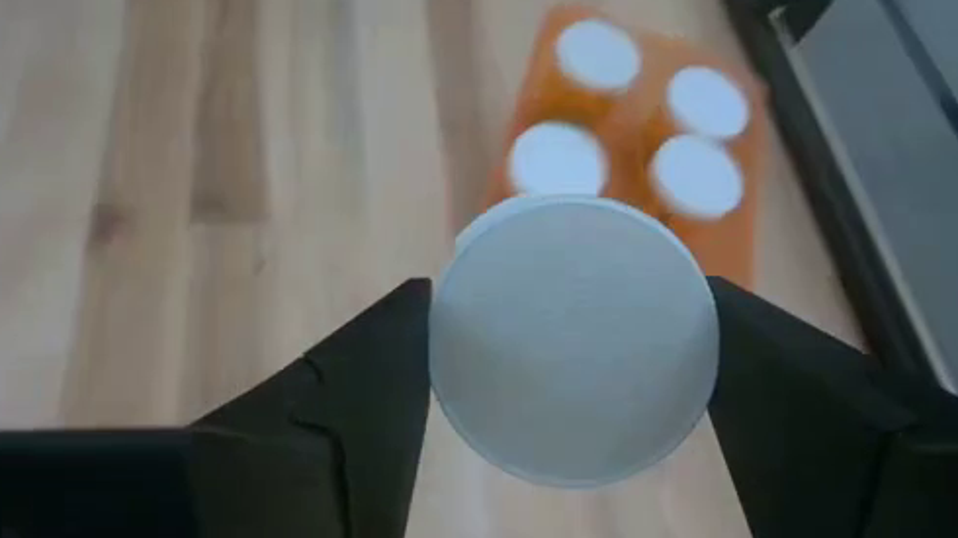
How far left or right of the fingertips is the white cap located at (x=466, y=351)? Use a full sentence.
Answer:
The lateral shift required before the jaws line up with the white cap located at (x=466, y=351) is 16 millimeters to the left.
